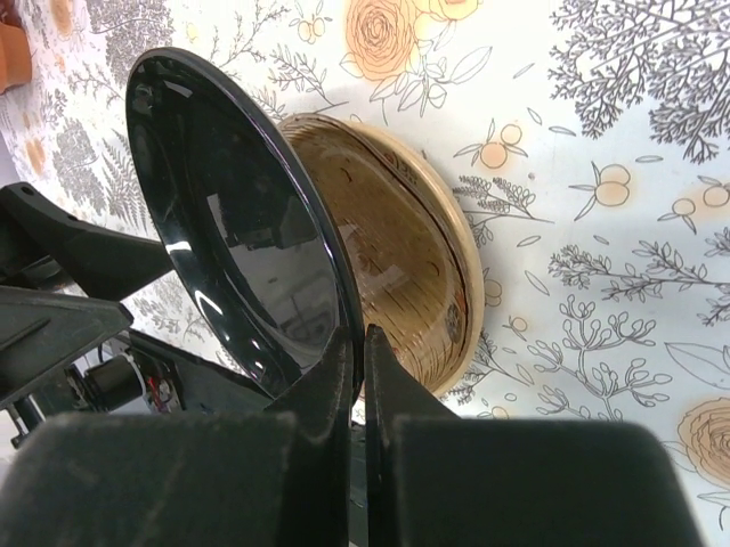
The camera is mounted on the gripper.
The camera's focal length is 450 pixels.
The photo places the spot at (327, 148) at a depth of 21.4 centimeters.
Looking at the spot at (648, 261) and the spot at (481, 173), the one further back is the spot at (481, 173).
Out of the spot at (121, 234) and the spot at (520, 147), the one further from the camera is the spot at (121, 234).
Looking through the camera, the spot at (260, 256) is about 19.7 centimeters away.
